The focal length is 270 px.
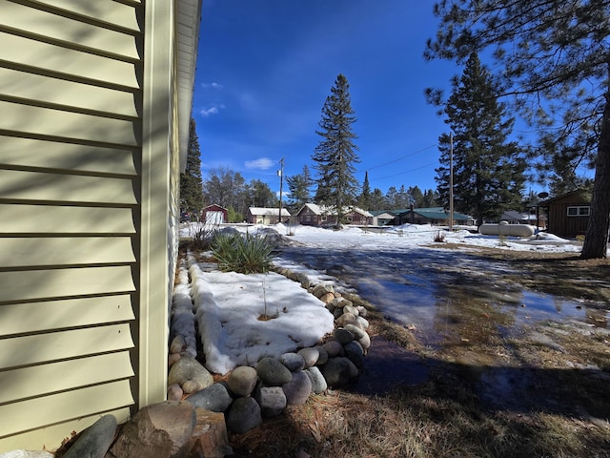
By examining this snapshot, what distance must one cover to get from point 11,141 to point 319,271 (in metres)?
4.69

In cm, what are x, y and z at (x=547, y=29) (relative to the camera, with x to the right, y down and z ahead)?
(492, -405, 552)

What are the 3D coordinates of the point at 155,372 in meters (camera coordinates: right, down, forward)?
(-0.73, 0.70, 1.33)

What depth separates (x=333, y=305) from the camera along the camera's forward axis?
297cm

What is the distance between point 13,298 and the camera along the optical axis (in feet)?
3.53

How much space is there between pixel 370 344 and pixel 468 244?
460 inches

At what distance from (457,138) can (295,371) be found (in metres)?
27.5

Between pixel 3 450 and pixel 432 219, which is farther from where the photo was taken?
pixel 432 219

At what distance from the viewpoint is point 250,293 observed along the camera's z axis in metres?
3.13

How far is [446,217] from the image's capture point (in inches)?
1608

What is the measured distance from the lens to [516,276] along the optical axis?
17.7ft

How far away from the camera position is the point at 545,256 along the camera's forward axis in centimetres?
802

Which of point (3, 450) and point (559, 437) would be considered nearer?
point (3, 450)

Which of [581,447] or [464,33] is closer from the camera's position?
[581,447]

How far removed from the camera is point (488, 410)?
5.01 feet

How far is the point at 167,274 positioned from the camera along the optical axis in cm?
139

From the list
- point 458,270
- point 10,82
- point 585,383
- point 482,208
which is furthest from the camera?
point 482,208

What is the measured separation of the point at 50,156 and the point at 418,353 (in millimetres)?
2592

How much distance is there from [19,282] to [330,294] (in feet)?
8.79

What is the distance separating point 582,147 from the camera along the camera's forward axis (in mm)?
6594

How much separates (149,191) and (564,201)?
2254 cm

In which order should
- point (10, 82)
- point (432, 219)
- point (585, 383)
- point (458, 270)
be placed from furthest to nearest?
point (432, 219), point (458, 270), point (585, 383), point (10, 82)

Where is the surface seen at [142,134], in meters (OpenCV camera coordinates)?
(-0.77, -0.45, 1.29)
